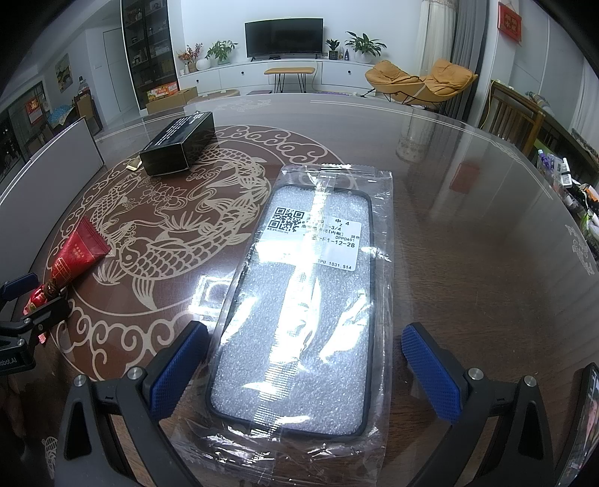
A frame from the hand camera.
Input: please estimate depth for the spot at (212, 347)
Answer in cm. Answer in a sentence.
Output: The image puts the spot at (212, 347) at a depth of 10.4 cm.
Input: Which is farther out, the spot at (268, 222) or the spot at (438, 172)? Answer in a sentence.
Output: Of the spot at (268, 222) and the spot at (438, 172), the one with the larger depth is the spot at (438, 172).
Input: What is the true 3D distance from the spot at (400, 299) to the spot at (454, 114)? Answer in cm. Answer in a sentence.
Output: The Euclidean distance from the spot at (400, 299) to the spot at (454, 114) measures 257.8 cm.
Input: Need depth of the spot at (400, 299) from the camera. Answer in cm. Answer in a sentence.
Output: From where the picture was taken, the spot at (400, 299) is about 12.7 cm away.
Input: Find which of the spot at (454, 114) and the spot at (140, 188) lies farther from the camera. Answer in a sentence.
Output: Between the spot at (454, 114) and the spot at (140, 188), the object deeper in the scene is the spot at (454, 114).
